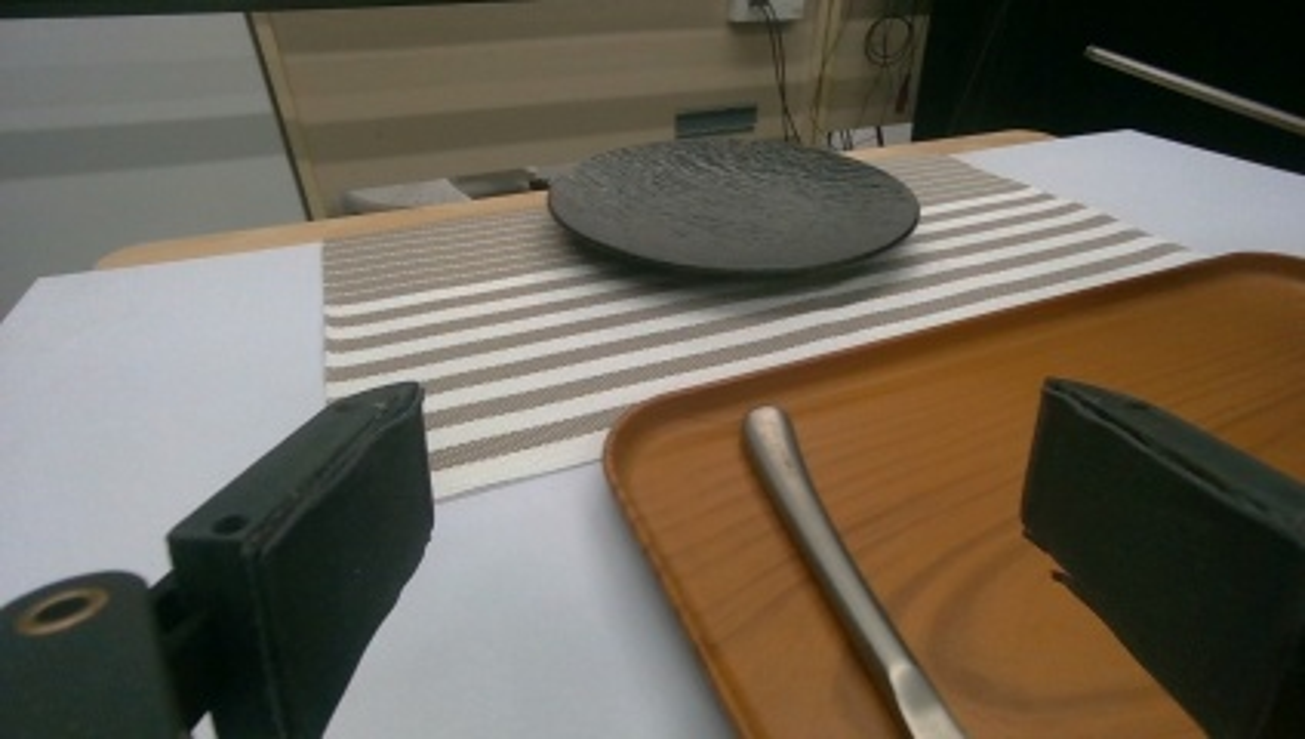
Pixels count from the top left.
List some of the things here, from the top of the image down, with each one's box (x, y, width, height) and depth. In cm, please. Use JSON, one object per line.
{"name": "black round plate", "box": [548, 139, 372, 135], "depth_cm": 40.3}
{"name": "striped placemat", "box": [323, 157, 874, 339], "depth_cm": 28.4}
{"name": "brown wooden tray", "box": [603, 256, 702, 480], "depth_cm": 22.8}
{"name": "silver metal utensil", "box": [745, 406, 218, 333], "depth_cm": 22.1}

